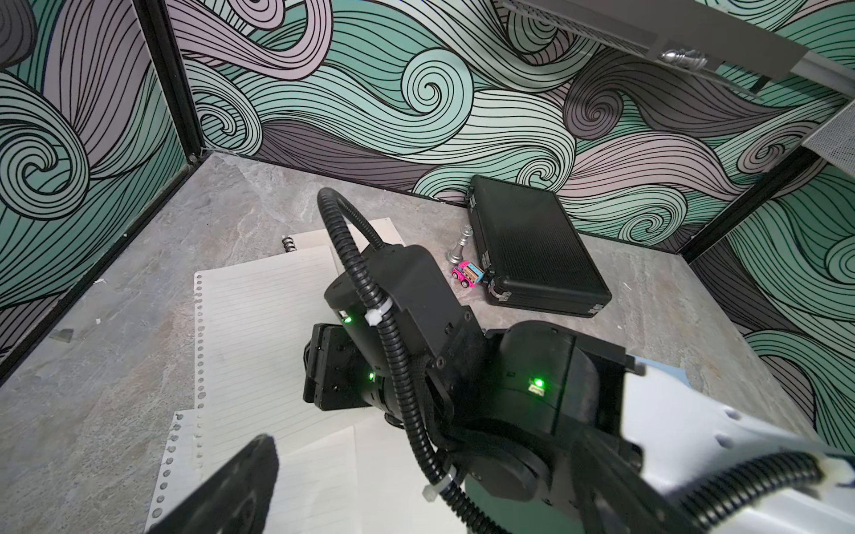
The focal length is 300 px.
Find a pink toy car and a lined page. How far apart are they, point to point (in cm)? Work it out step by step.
Pink toy car: at (467, 271), depth ≈ 50.1 cm
Lined page: at (259, 305), depth ≈ 40.5 cm
Gap across the image ≈ 29.9 cm
Depth gap = 50.1 − 40.5 = 9.6 cm
Total distance = √(gap across the image² + depth gap²) = √(29.9² + 9.6²) = 31.4 cm
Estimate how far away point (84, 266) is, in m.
0.421
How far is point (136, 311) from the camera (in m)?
0.363
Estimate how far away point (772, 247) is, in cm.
65.4
